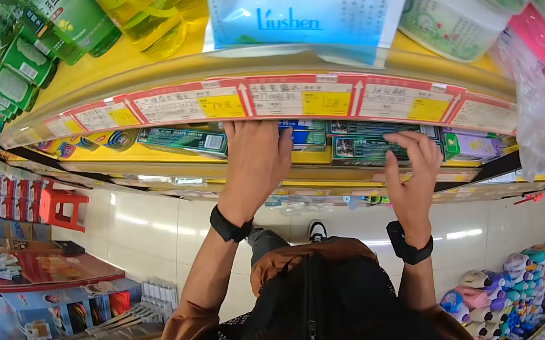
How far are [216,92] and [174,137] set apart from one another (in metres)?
0.272

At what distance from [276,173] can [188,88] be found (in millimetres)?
177

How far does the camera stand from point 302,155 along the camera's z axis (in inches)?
15.20

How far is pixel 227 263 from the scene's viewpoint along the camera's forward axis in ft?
0.993

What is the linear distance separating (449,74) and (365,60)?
0.056m

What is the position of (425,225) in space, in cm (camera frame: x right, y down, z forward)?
(23.2, 8.5, 27.7)

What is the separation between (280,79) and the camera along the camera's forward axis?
0.396ft

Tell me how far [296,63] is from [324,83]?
20mm

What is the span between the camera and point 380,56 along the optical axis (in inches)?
4.21

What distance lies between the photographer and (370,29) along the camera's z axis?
9.2 cm

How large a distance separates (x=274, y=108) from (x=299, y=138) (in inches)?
8.65

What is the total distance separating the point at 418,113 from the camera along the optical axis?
0.127m

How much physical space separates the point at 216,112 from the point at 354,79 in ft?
0.305

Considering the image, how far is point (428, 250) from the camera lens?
0.280 metres

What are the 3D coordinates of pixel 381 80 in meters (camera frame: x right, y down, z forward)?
(0.063, -0.052, 0.112)

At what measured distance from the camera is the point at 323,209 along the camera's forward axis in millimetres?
1114

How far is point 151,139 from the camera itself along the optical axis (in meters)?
0.381

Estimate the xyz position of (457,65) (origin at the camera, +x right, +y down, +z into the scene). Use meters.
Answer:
(0.114, -0.064, 0.092)
